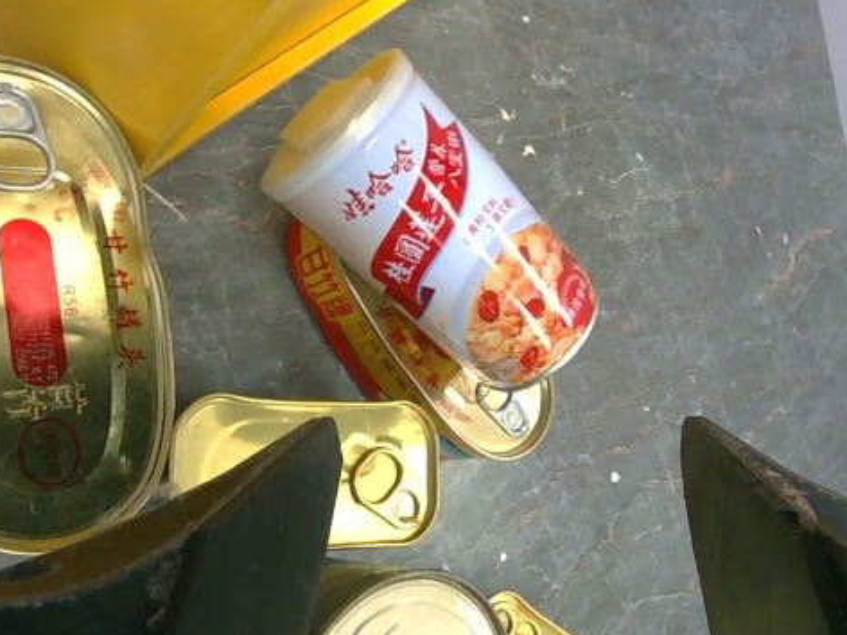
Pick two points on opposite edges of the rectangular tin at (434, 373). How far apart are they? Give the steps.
True size ≈ 13.0 cm
Opposite edges: (296, 286), (540, 440)
Size in pixels = sqrt((540 - 296)^2 + (440 - 286)^2) = 289 px
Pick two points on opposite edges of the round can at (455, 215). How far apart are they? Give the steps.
True size ≈ 6.0 cm
Opposite edges: (374, 286), (503, 174)
Size in pixels = sqrt((503 - 374)^2 + (286 - 174)^2) = 171 px
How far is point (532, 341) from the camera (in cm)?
26.3
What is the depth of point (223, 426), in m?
0.228
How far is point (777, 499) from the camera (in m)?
0.096
